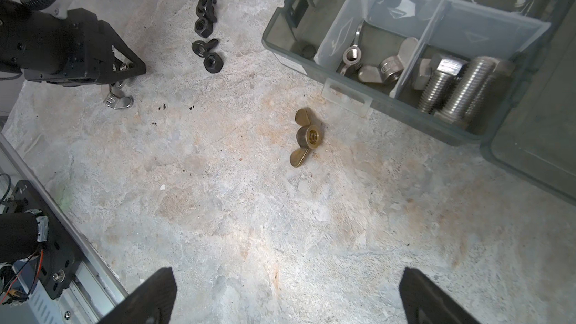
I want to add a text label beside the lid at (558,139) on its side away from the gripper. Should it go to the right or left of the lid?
right
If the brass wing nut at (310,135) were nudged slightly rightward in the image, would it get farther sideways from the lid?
no
